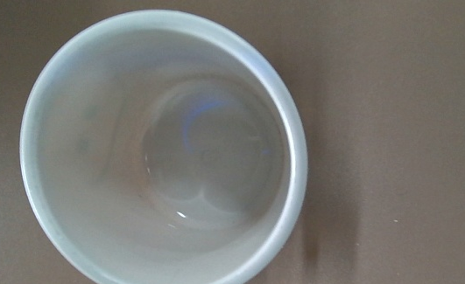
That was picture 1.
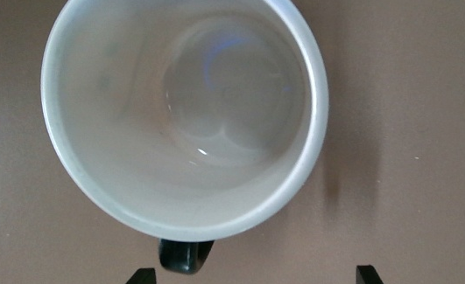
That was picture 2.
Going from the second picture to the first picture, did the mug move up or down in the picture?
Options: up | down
down

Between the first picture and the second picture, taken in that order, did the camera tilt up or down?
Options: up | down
down

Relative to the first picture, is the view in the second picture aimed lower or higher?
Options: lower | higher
lower

